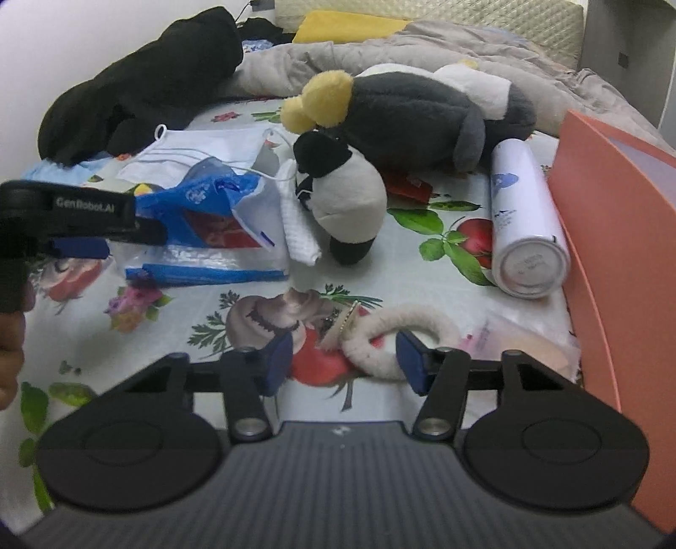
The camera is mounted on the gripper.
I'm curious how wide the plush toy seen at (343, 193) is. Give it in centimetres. 5.3
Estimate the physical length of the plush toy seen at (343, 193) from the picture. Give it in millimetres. 86
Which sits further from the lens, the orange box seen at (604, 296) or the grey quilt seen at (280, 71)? grey quilt
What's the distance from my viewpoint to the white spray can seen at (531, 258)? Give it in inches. 7.4
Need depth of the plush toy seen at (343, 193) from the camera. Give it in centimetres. 19.0
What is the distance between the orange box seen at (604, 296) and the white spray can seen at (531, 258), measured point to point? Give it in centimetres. 6.1
